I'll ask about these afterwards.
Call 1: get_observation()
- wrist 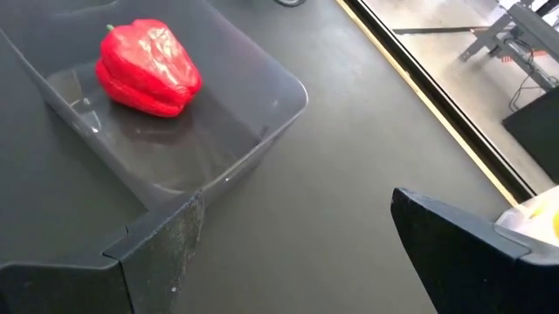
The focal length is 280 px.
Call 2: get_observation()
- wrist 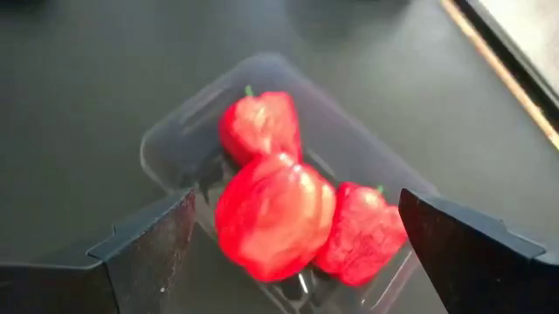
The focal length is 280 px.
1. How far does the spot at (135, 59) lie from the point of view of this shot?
Roughly 0.304 m.
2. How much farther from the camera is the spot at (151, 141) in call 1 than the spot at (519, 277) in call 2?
0.186 m.
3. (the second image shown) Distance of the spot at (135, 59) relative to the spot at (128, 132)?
Roughly 0.087 m.
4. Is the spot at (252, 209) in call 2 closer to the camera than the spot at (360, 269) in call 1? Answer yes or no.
Yes.
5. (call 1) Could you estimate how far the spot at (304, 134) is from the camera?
Roughly 0.314 m.
